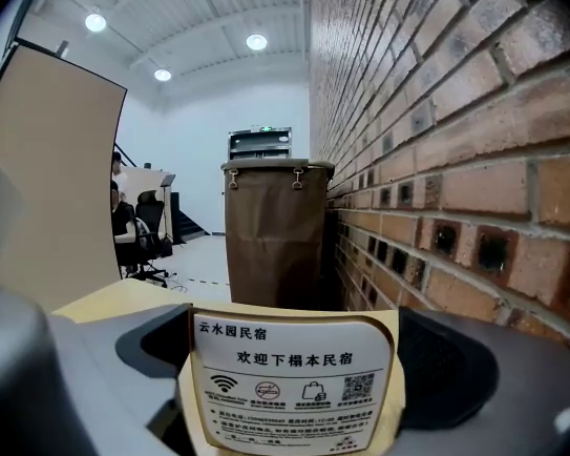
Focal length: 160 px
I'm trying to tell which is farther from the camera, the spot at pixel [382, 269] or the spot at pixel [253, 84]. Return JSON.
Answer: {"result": "spot at pixel [253, 84]"}
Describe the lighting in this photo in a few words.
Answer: Bright, from round ceiling lights
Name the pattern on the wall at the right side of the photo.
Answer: Rows of reddish-brown bricks
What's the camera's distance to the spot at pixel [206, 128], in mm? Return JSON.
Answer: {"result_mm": 4017}
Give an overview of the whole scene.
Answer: A sign printed in Chinese is held between dark gripper pads in the foreground, above a pale yellow surface. Behind it are a tall brown fabric bin, a brick wall on the right and a large beige panel on the left. Farther back, a person and a black office chair can be seen in a white room with a high ceiling.
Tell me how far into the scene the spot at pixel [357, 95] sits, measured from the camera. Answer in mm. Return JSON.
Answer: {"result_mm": 415}
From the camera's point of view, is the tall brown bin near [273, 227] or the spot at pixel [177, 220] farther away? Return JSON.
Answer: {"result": "spot at pixel [177, 220]"}
